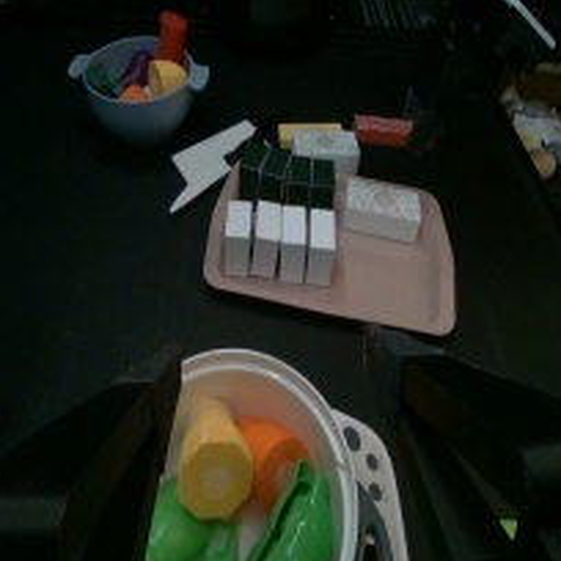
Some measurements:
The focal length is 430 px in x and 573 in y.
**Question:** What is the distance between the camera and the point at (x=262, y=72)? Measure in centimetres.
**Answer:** Roughly 61.0 centimetres.

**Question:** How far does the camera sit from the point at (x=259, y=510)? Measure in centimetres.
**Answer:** Depth: 24.9 centimetres.

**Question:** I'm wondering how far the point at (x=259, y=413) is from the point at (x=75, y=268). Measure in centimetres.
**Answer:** Approximately 23.4 centimetres.

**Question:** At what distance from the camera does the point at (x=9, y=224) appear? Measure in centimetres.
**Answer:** Approximately 42.2 centimetres.

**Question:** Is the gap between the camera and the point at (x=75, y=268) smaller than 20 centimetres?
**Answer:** No

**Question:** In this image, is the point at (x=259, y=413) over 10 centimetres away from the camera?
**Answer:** Yes

